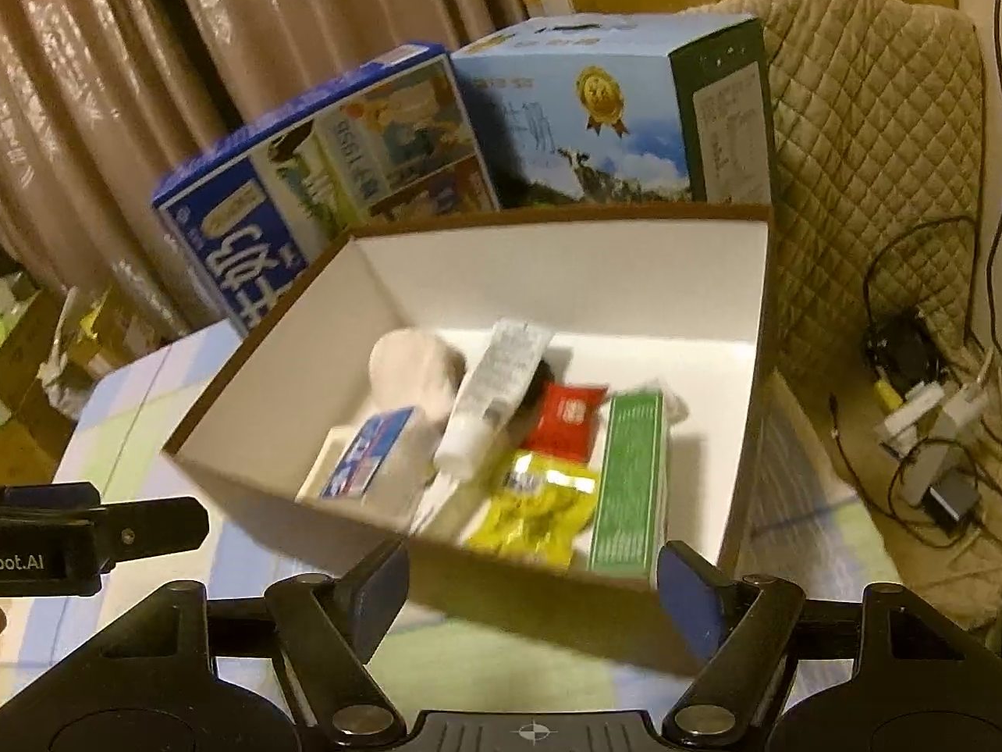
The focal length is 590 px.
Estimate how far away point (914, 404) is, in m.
0.62
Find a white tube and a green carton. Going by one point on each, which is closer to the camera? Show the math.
White tube: pixel (492, 390), depth ≈ 38.7 cm
Green carton: pixel (631, 487), depth ≈ 29.1 cm
Compare the depths: 29.1 < 38.7
Closer: green carton
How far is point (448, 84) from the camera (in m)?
0.44
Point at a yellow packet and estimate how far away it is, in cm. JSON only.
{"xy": [534, 508], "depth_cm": 35.2}
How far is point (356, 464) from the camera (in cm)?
35.9
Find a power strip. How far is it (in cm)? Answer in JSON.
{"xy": [929, 464], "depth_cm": 54.3}
